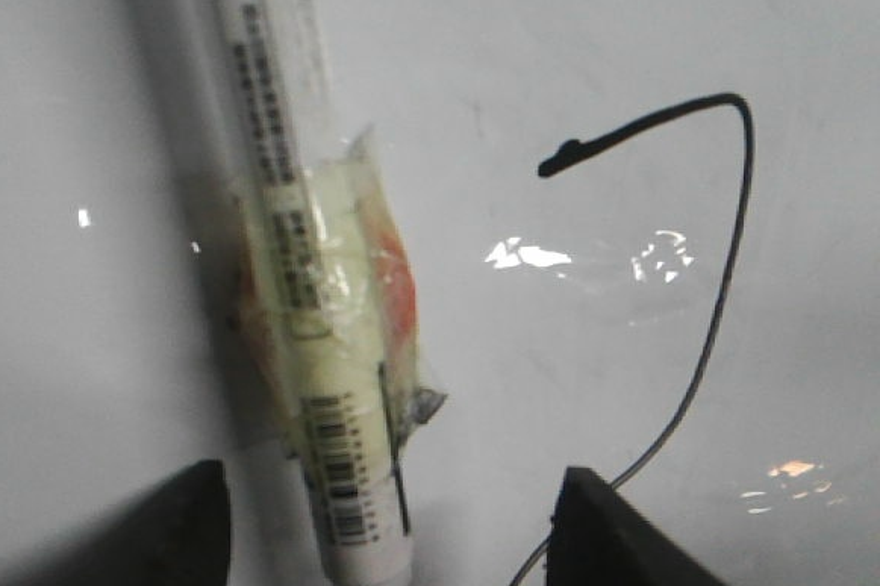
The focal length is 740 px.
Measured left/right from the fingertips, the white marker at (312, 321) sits 1.1cm to the left.
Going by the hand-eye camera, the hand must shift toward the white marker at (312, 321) up.
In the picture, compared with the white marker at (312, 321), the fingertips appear lower.
